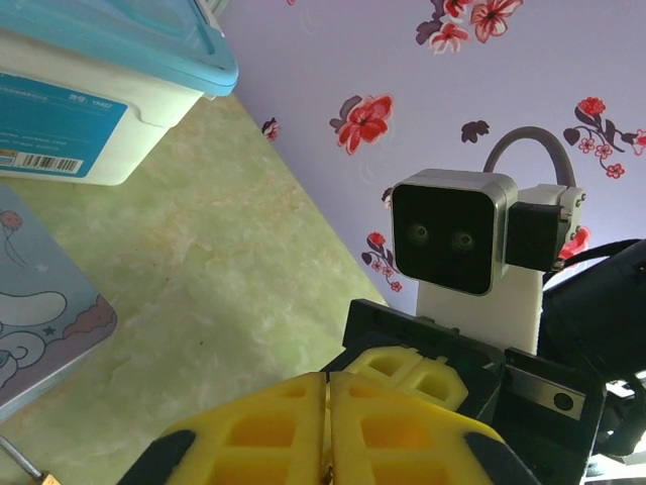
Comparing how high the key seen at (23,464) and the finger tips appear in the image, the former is lower.
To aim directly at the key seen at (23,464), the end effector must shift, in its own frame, down.
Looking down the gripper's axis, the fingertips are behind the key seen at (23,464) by 6.7 centimetres.
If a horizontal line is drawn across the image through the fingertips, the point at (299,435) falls below it.
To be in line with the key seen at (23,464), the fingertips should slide 17.9 centimetres to the left.
